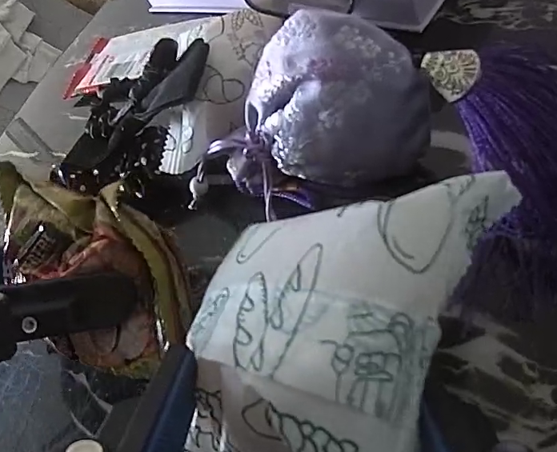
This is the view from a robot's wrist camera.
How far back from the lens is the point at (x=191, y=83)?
Roughly 6.8 inches.

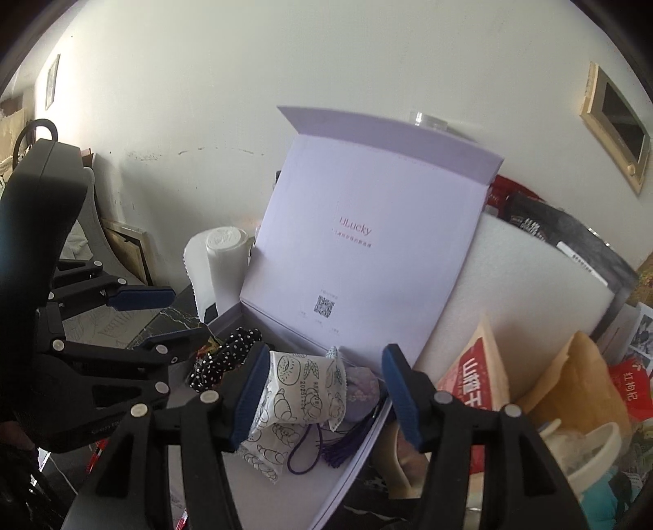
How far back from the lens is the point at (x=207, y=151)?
Roughly 18.4 inches.

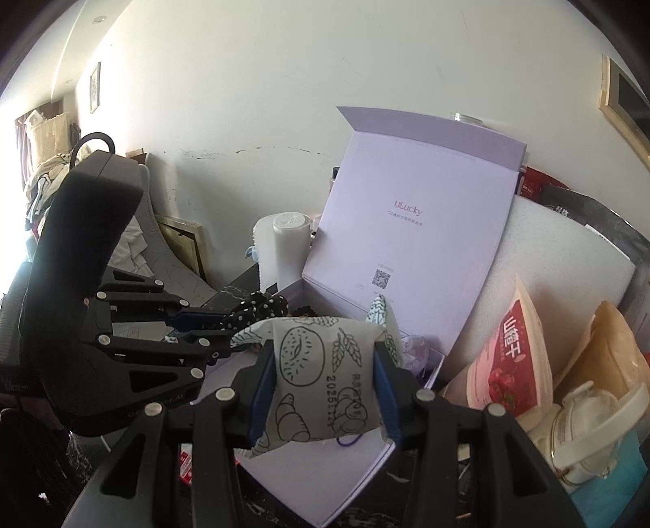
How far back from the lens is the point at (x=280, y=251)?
Roughly 13.7 inches.

